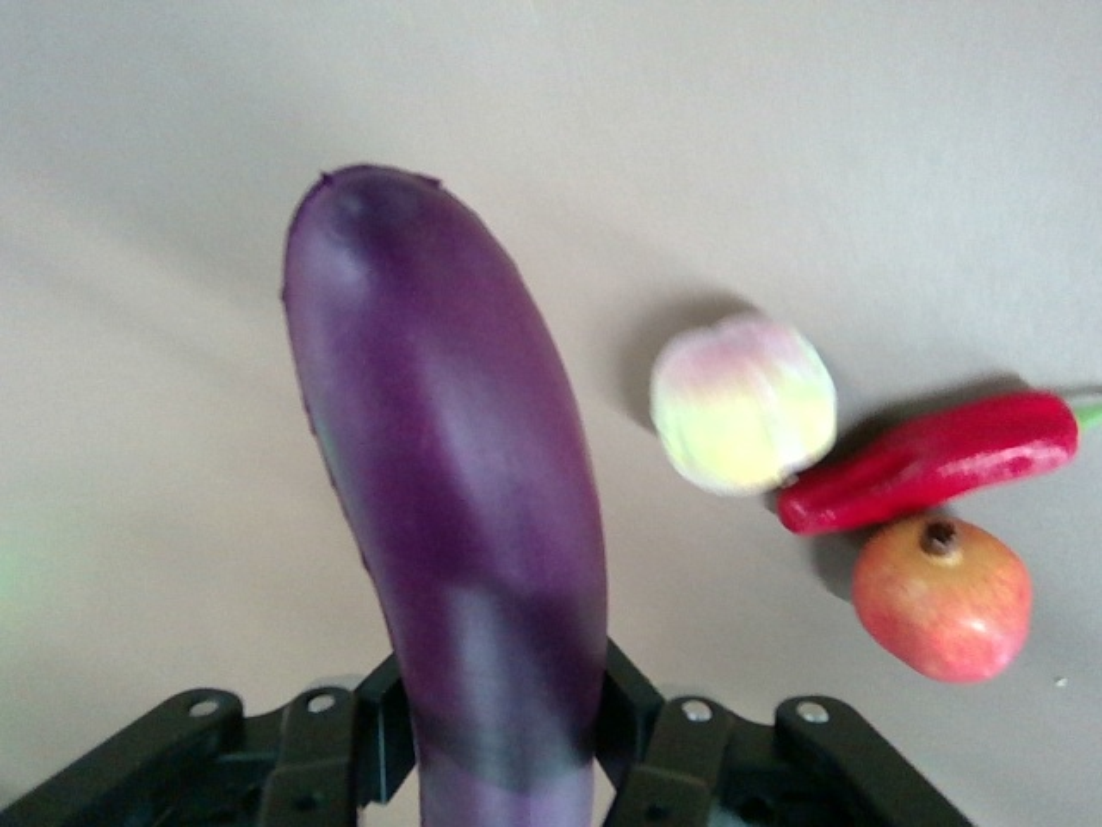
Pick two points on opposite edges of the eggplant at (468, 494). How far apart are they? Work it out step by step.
Physical size ≈ 3.9 cm
Endpoints: (352, 528), (589, 461)
Size in pixels = √((589 - 352)² + (528 - 461)²) = 246 px
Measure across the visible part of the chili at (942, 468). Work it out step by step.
Physical size ≈ 4.0 cm
Endpoints: (926, 415), (951, 497)
Size in pixels = √((951 - 926)² + (497 - 415)²) = 86 px
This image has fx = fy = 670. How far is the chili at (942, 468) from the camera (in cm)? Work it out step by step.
Depth = focal length × physical size / size in pixels = 670 × 4.0 / 86 = 31.2 cm
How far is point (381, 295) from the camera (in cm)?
8.4
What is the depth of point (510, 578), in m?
0.101
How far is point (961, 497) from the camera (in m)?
0.348
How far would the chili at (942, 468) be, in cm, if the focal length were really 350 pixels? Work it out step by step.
Depth = focal length × physical size / size in pixels = 350 × 4.0 / 86 = 16.3 cm
